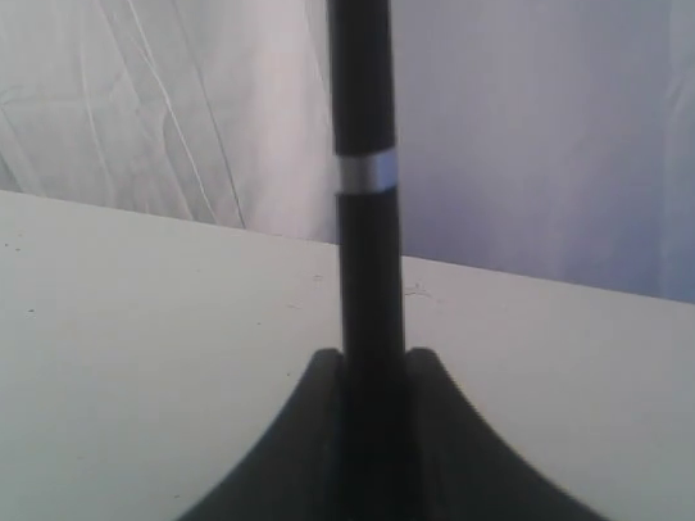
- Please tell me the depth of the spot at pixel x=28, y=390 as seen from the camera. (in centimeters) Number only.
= 43.4
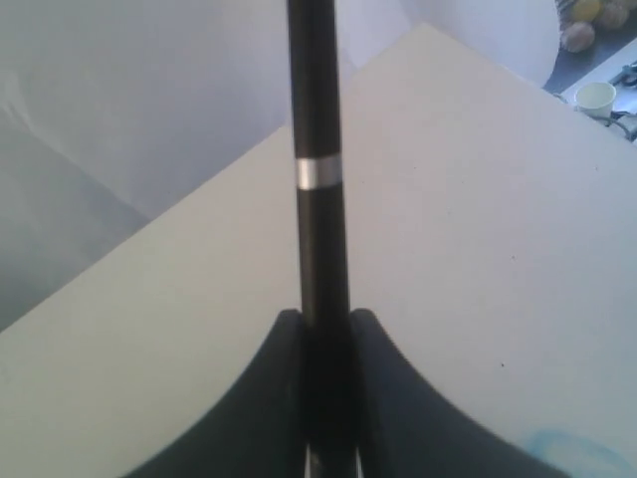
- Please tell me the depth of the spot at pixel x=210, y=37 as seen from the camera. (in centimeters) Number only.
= 40.8
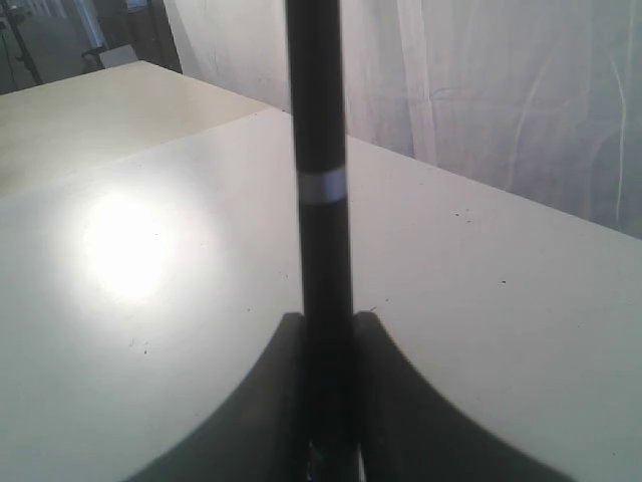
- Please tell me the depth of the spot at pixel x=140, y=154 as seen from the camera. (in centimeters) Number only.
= 106.4
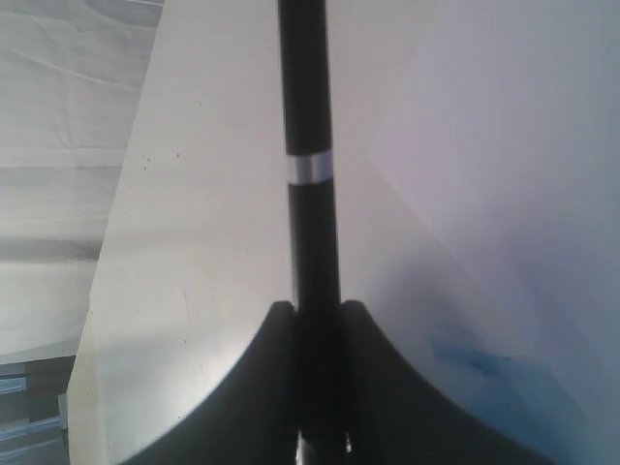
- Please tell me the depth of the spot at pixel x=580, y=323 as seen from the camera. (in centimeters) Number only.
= 12.4
